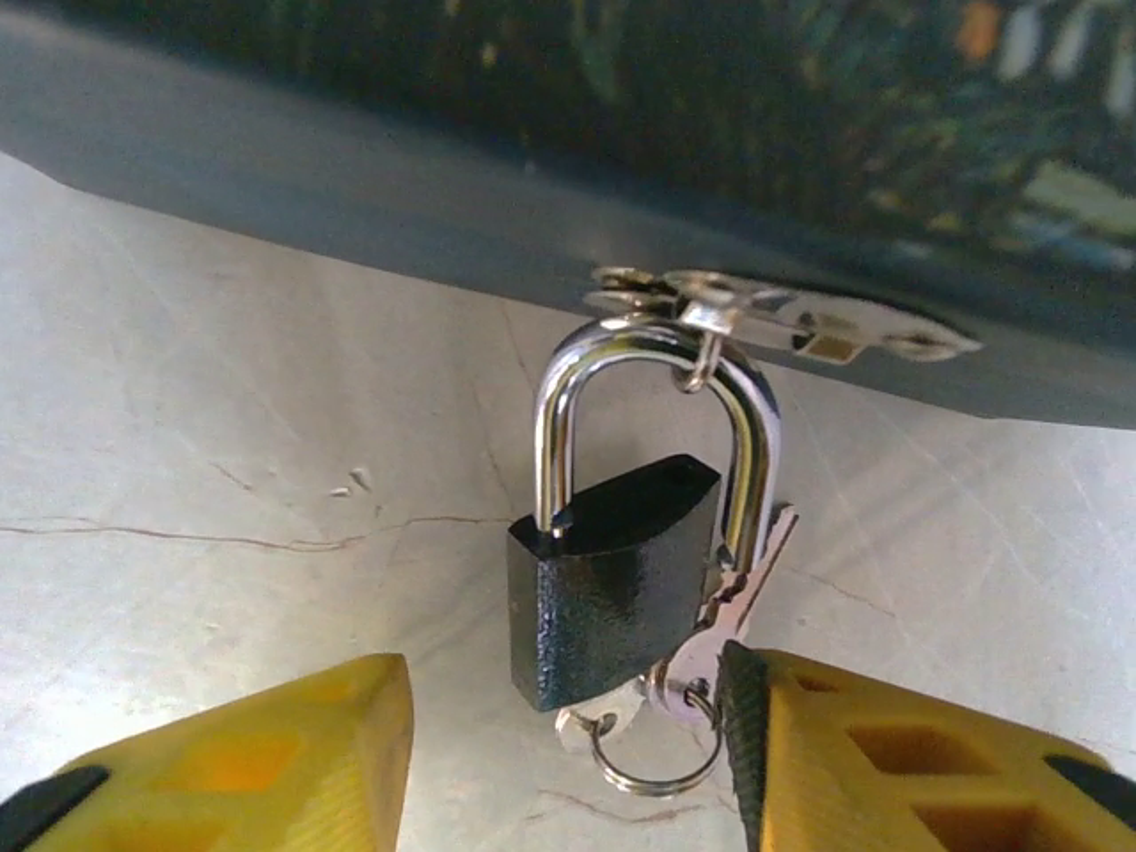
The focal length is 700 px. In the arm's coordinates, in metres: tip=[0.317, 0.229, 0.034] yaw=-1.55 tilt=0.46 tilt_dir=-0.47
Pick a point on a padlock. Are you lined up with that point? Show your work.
Padlock: at (609, 560)
Spot straight below the gripper: (569, 689)
Gap right in the picture ≈ 0.003 m
Gap up in the picture ≈ 0.020 m
Picture right, in the arm's axes = (cos(yaw), sin(yaw)) = (cos(-1.55), sin(-1.55)) = (0.021, -1.000)
Picture up, in the arm's axes = (-sin(yaw), cos(yaw)) = (1.000, 0.021)
Move = gap right × picture right + gap up × picture up = 0.003 × (0.021, -1.000) + 0.020 × (1.000, 0.021) = (0.020, -0.003) m
Goal = tip + move = (0.317, 0.229) + (0.020, -0.003) = (0.337, 0.226) m
Distance to move = √(0.020² + (-0.003)²) = 0.02022 m
Lined up (within 0.02 m)? 0.02022 ≥ 0.02, so no
